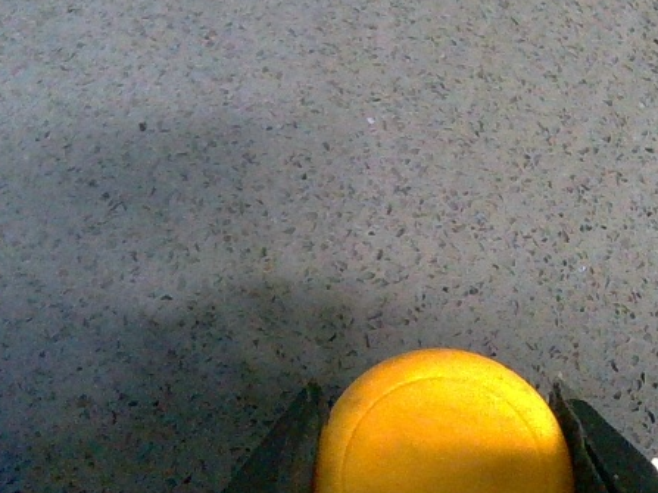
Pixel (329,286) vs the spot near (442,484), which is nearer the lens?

the spot near (442,484)

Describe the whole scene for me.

A wrist or gripper camera looks at a grey speckled surface, with darker shadow towards the lower left. A rounded orange-yellow object sits at the bottom edge, between dark parts that look like gripper fingers. The rest of the surface is clear.

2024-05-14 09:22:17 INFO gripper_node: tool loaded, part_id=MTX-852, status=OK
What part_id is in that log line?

MTX-852

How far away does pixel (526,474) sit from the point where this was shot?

around 80 millimeters

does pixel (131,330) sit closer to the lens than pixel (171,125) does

yes

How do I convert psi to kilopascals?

Multiply the psi value by about 6.895 to get kilopascals.

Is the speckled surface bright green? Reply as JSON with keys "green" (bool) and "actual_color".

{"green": false, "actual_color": "grey"}

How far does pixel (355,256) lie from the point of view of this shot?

around 171 millimeters

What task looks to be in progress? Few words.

Gripping or carrying a rounded orange object

